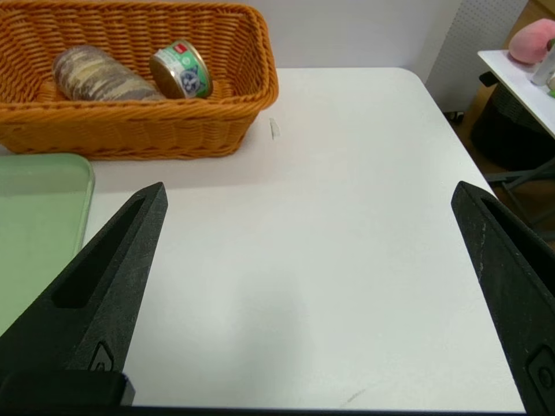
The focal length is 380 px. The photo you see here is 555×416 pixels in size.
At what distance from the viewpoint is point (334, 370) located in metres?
0.268

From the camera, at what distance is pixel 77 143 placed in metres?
0.352

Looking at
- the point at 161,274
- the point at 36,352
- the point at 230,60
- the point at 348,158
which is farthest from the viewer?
the point at 230,60

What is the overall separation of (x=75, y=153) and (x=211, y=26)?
0.695ft

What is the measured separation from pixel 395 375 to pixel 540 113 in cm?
93.4

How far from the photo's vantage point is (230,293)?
301 mm

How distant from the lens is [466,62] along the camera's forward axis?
1.500m

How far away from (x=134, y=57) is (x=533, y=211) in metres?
1.535

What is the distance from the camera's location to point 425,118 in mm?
469

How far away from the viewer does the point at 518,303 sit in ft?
0.297

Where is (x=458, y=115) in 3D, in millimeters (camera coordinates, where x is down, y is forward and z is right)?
(-422, 1724, 830)

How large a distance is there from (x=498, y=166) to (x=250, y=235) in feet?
5.129

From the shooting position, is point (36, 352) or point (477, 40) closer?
point (36, 352)

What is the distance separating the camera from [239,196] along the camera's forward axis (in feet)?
1.204

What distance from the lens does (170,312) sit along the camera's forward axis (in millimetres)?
287

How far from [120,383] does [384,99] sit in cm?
48.9

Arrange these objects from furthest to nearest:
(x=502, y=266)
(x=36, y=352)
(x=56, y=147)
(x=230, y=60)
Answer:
(x=230, y=60) > (x=56, y=147) > (x=502, y=266) > (x=36, y=352)

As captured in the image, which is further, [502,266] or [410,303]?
[410,303]

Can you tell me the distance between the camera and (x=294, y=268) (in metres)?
0.321

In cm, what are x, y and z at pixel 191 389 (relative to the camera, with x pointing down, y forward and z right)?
(12.3, 25.3, -5.8)

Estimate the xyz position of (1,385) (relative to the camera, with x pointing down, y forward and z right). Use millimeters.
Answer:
(30, 62, -46)

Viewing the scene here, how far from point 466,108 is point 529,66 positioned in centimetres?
64.2
